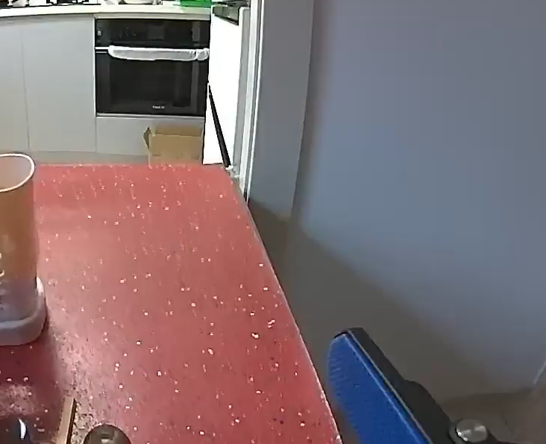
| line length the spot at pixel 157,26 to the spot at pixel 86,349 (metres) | 1.863 |
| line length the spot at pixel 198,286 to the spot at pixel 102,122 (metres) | 1.819 |
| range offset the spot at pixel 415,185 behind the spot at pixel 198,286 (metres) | 0.268 |
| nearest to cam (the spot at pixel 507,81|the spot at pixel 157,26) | spot at pixel 507,81 |
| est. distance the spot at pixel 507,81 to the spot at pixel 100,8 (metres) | 1.758 |
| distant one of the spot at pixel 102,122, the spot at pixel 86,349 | spot at pixel 102,122 |
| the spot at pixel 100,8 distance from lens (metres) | 1.778 |
